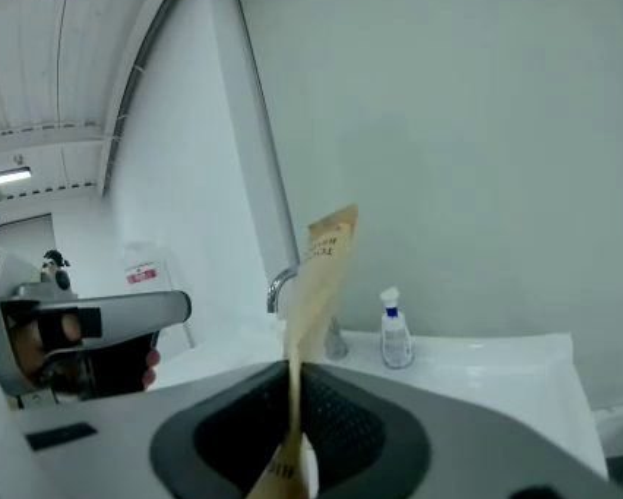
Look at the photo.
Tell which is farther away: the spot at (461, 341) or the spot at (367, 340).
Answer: the spot at (367, 340)
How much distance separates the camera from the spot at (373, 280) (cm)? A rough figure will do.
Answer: 65 cm
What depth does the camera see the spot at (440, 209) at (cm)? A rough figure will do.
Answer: 50 cm
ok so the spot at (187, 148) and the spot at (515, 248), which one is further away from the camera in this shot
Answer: the spot at (187, 148)
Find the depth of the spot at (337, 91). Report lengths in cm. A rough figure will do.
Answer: 58 cm
